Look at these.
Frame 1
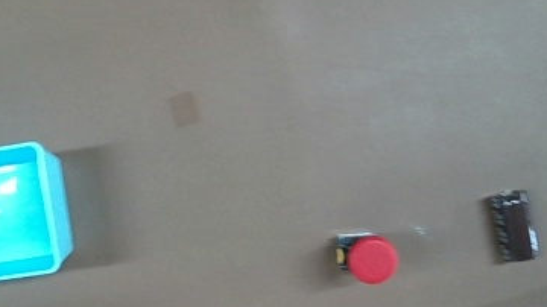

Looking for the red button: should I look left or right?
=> right
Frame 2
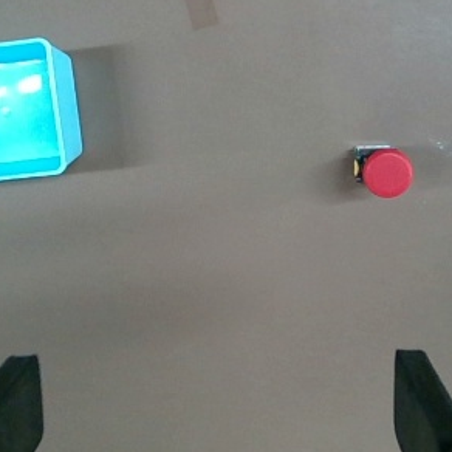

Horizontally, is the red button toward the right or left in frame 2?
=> right
